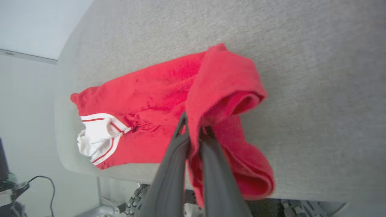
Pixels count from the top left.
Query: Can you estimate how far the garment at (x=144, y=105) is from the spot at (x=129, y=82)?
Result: about 2.0 in
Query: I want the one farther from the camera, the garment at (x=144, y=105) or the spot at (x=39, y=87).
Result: the spot at (x=39, y=87)
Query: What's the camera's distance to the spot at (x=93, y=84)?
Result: about 13.1 in
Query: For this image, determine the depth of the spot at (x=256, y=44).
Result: about 5.9 in
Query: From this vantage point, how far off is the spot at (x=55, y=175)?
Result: about 35.1 in
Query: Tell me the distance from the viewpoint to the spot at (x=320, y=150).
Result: about 5.2 in
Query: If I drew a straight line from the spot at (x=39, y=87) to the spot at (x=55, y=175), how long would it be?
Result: about 22.3 in
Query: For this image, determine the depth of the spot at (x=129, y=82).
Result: about 9.6 in
